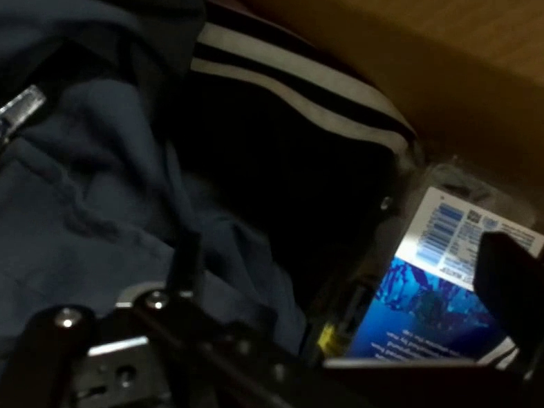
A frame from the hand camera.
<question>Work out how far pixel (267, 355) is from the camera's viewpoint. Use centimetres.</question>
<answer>9.0 centimetres</answer>
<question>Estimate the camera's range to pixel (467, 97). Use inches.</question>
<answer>7.6 inches</answer>
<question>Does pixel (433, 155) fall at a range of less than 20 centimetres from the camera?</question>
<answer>no</answer>
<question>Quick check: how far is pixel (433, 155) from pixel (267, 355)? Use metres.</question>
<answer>0.183 metres</answer>
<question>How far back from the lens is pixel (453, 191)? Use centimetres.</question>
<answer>19.6 centimetres</answer>
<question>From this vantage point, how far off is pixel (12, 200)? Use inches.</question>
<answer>6.3 inches</answer>
